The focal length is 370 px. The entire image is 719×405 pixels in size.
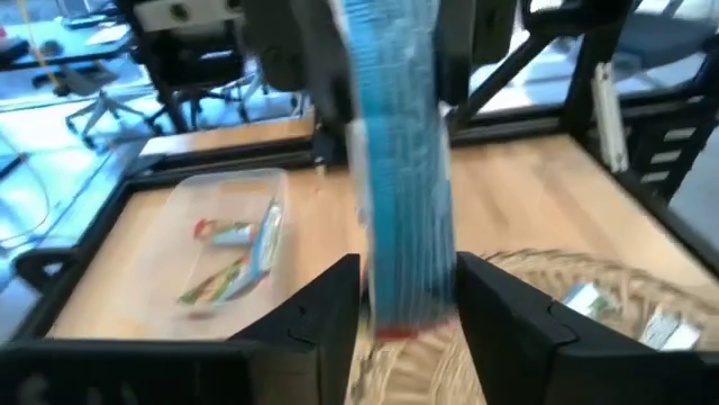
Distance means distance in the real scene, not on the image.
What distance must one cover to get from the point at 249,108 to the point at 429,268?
264.9cm

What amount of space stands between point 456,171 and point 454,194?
0.052 m

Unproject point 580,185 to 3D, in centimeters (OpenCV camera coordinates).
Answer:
(29.7, -2.9, 49.4)

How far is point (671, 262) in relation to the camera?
0.387 metres

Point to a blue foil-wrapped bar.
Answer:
(399, 169)

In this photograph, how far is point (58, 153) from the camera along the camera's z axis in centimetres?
241.4

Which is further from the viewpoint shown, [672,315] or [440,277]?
[672,315]

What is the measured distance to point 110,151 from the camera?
2376 mm

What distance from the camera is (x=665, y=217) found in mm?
427

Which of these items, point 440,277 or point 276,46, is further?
point 276,46

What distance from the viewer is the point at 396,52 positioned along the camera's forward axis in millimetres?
82

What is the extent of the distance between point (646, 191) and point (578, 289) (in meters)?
0.219

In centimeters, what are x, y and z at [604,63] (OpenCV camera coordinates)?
(34.0, -20.0, 50.5)

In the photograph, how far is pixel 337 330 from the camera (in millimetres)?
74

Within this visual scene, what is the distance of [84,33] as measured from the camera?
63.32 inches

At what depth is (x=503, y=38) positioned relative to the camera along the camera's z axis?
0.132 metres

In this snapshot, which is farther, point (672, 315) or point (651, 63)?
point (651, 63)

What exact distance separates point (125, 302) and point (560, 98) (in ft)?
2.326
